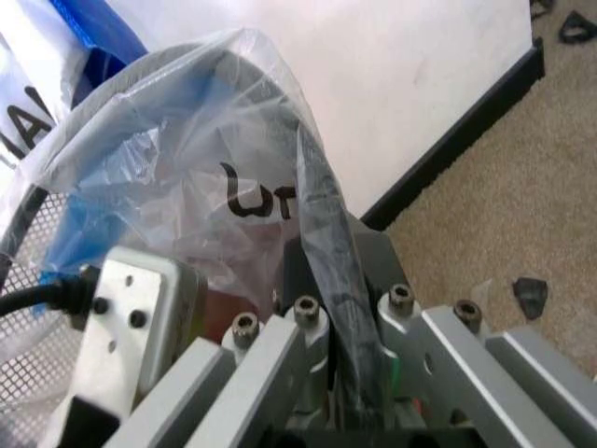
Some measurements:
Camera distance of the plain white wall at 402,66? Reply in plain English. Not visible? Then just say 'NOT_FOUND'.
The plain white wall at 402,66 appears at a camera distance of 43.5 centimetres.
